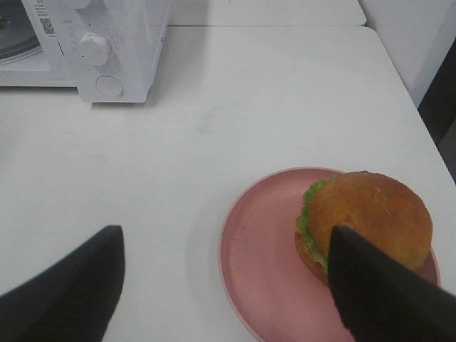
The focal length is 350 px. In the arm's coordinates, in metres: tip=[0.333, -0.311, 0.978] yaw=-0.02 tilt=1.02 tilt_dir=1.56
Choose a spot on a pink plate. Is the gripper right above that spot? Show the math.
Pink plate: pixel (263, 249)
Going straight down, the gripper lands: below the image
Gap right in the image ≈ 0.041 m
Gap up in the image ≈ 0.104 m
Image right, in the arm's axes = (cos(yaw), sin(yaw)) = (cos(-0.02), sin(-0.02)) = (1.000, -0.020)
Image up, in the arm's axes = (-sin(yaw), cos(yaw)) = (0.020, 1.000)
Move = gap right * image right + gap up * image up = 0.041 * (1.000, -0.020) + 0.104 * (0.020, 1.000) = (0.043, 0.103) m
Target = tip + move = (0.333, -0.311) + (0.043, 0.103) = (0.376, -0.208) m
Length of the move = sqrt(0.043^2 + 0.103^2) = 0.112 m
Lined up (within 0.02 m)? 0.112 >= 0.02, so no
